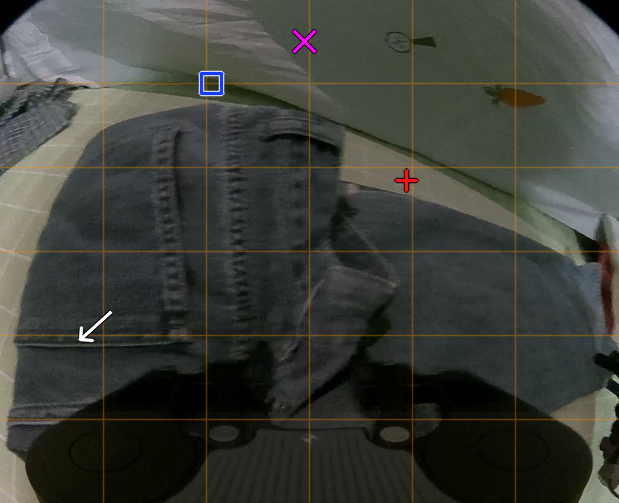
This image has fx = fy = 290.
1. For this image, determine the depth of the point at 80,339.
Approximately 11.1 cm
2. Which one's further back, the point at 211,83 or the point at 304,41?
The point at 211,83
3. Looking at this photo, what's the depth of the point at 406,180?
Approximately 30.3 cm
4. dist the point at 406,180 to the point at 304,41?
Approximately 19.3 cm
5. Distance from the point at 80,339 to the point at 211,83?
Approximately 33.2 cm
